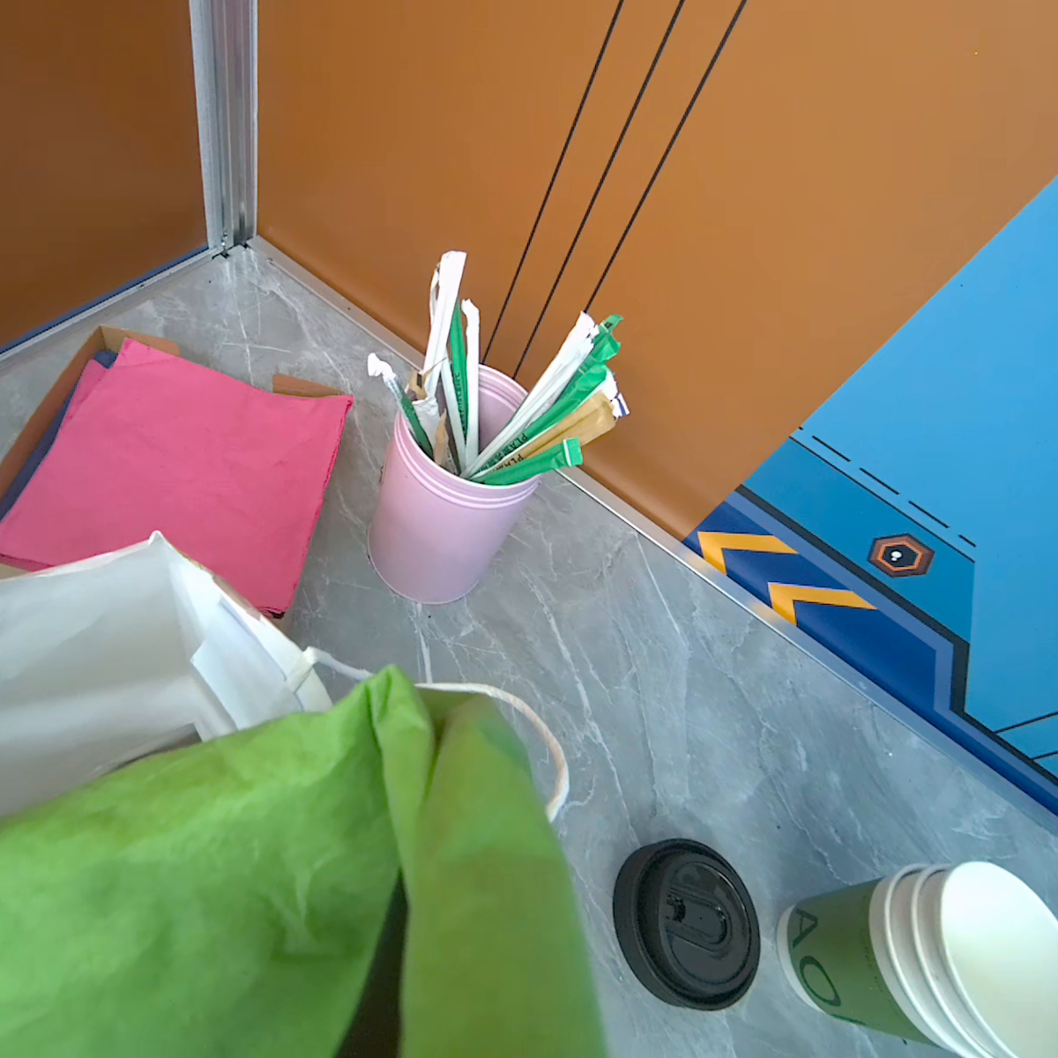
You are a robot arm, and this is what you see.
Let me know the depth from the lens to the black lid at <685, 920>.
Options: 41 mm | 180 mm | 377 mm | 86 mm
377 mm
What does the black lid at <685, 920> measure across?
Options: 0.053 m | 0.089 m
0.089 m
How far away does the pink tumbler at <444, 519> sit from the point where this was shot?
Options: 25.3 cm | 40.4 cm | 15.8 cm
40.4 cm
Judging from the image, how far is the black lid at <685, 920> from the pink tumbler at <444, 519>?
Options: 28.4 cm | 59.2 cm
28.4 cm
